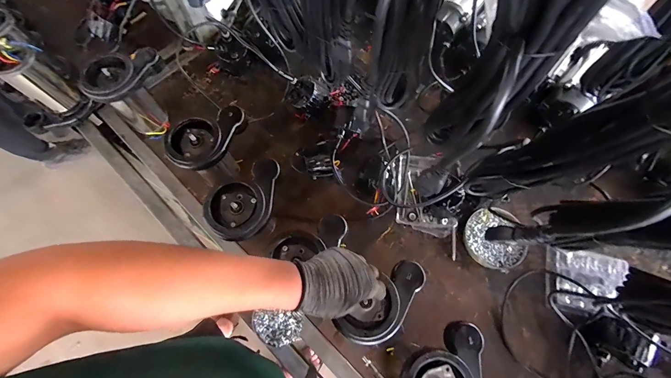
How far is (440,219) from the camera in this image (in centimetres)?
72.4

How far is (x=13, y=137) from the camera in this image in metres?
1.306

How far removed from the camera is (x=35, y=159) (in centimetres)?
146.1

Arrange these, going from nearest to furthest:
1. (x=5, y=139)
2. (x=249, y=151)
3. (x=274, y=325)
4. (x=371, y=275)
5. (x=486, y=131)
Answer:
(x=486, y=131), (x=371, y=275), (x=274, y=325), (x=249, y=151), (x=5, y=139)

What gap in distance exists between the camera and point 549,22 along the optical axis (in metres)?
0.177

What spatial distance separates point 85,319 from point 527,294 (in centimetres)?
79.6

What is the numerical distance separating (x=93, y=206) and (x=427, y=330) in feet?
6.422

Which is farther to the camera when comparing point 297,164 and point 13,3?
point 13,3

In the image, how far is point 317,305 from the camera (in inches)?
15.66

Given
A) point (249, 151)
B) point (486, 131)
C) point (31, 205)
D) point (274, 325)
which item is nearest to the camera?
point (486, 131)

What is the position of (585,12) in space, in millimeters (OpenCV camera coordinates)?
(137, -97, 166)

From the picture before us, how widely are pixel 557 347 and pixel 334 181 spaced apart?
60.6cm

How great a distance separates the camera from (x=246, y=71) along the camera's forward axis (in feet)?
2.868

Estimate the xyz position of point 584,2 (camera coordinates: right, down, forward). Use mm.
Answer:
(133, -99, 161)

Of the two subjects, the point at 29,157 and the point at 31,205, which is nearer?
the point at 29,157

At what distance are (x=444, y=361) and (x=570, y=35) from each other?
1.506 feet

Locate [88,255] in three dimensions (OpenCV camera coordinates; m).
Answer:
(-0.234, 0.063, 0.287)

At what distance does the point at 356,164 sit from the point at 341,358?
17.47 inches

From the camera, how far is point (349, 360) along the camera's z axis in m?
0.617

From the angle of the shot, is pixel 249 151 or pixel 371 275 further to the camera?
pixel 249 151

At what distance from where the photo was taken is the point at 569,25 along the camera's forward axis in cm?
17.4

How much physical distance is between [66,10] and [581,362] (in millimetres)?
1731

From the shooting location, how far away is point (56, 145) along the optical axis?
1498 mm
